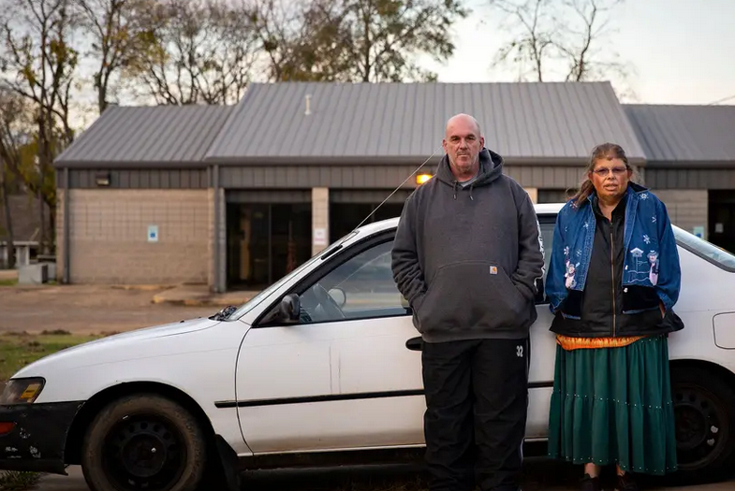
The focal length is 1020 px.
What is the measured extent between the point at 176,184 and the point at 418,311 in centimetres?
2745

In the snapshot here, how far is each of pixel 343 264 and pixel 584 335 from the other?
4.87ft

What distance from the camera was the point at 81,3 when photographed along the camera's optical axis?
157 ft

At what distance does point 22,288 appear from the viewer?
3159cm

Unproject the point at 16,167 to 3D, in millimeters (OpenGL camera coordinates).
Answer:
(-18278, 4046, -53044)

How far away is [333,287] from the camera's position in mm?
6097

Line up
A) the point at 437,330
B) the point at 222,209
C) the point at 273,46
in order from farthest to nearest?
the point at 273,46
the point at 222,209
the point at 437,330

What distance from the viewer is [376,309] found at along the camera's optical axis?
6.08 metres

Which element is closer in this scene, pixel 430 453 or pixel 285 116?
pixel 430 453

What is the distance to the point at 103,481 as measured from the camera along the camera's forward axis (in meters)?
5.95

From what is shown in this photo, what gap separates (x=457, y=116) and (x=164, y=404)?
7.76ft

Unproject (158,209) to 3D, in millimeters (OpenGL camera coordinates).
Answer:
(-6630, 1160, -32382)

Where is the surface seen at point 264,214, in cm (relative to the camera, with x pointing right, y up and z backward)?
(-307, 92, -3039)

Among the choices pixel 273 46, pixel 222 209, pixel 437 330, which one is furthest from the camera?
pixel 273 46

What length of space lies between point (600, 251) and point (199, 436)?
2.52 m

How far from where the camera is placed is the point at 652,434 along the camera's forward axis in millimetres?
5626

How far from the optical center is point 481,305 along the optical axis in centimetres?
549

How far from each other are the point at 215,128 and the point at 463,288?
29.7m

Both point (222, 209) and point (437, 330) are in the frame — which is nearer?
point (437, 330)

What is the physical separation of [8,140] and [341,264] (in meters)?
57.7

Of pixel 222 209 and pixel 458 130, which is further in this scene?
pixel 222 209

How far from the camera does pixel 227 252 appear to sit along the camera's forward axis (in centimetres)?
3006

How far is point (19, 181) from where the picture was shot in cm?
7665
